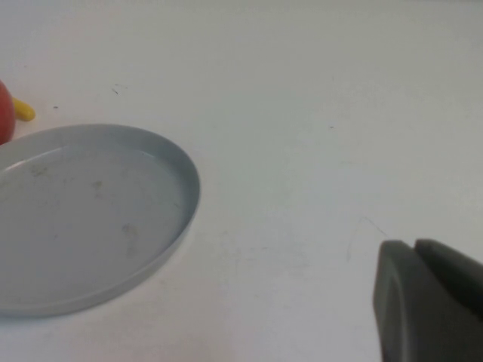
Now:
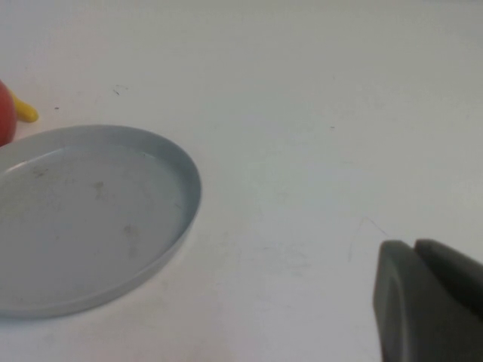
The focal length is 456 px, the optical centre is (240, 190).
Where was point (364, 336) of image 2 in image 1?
[362, 336]
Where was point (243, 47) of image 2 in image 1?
[242, 47]
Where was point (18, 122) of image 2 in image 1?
[16, 121]
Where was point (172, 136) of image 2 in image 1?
[171, 136]
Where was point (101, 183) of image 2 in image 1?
[100, 182]
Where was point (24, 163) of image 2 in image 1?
[22, 162]
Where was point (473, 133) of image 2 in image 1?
[471, 134]
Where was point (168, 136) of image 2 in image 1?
[167, 135]
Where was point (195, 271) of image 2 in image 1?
[193, 270]
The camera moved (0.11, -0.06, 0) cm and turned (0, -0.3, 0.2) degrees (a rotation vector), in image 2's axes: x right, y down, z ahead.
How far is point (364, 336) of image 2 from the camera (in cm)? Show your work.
In image 1: (362, 336)
Lens distortion: small
With the camera's turn undone = (362, 336) rotated by (0, 0.3, -0.2) degrees = (365, 336)
Shift in x = 365 - 364 = 1 px, too small to triangulate
Depth by eye ≈ 26.4 cm
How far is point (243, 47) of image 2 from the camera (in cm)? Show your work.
In image 1: (242, 47)
Lens distortion: small
With the camera's turn undone = (242, 47) rotated by (0, 0.3, -0.2) degrees = (244, 47)
Shift in x = 244 - 243 = 1 px, too small to triangulate
Depth by eye ≈ 57.8 cm
